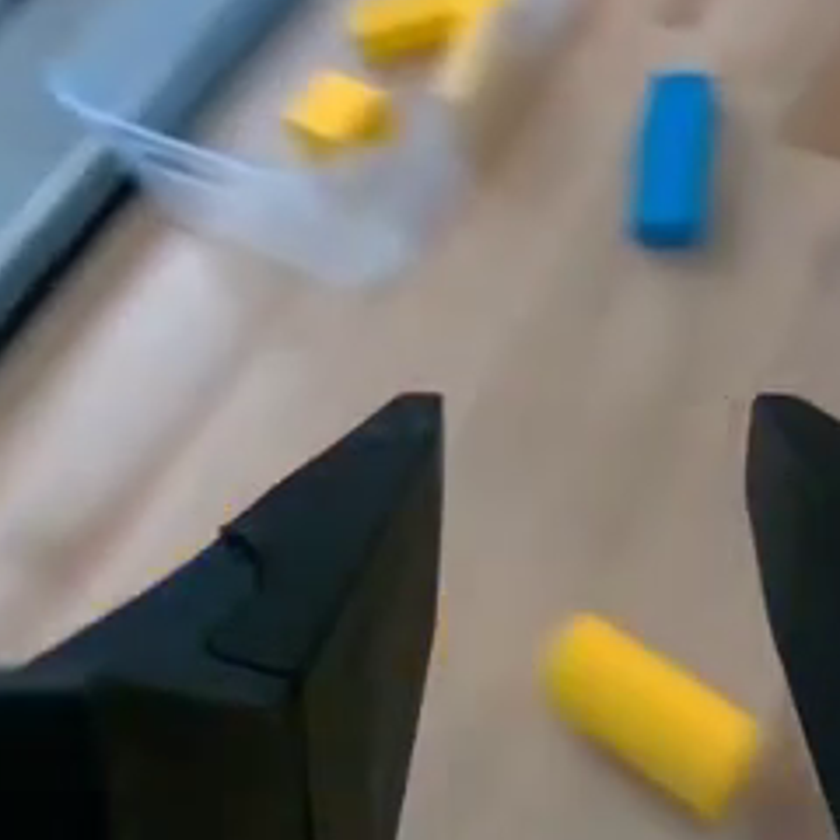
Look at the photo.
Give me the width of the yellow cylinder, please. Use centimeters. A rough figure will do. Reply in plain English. The yellow cylinder: about 3 cm.
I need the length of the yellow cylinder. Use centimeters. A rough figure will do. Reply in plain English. It's 6 cm long.
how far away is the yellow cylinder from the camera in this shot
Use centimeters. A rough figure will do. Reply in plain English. I'd say 32 cm.
